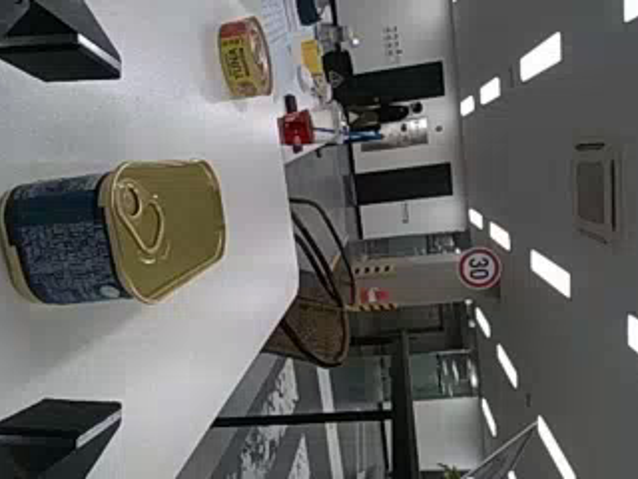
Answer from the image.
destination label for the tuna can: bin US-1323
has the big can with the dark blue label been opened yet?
no, it's still sealed.
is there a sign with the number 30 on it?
yes, there is
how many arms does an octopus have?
an octopus has eight arms.
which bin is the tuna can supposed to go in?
bin US-1323
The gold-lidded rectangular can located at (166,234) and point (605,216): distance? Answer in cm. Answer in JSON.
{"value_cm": 425.0}
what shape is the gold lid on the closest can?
it's a rectangle with rounded corners.
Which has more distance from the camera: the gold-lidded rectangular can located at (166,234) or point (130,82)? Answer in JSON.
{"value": "point (130,82)"}
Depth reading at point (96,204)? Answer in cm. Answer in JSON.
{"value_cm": 15.6}
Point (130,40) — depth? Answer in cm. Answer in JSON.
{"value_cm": 26.7}
